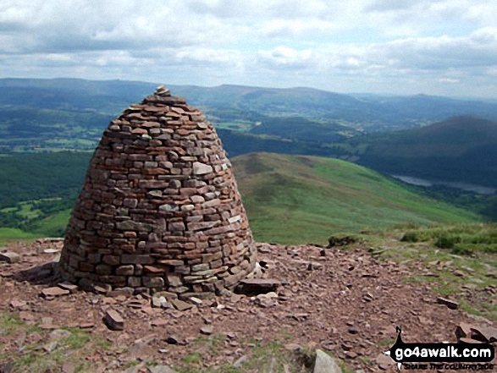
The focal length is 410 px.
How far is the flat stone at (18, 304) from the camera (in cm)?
901.2
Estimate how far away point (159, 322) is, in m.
8.328
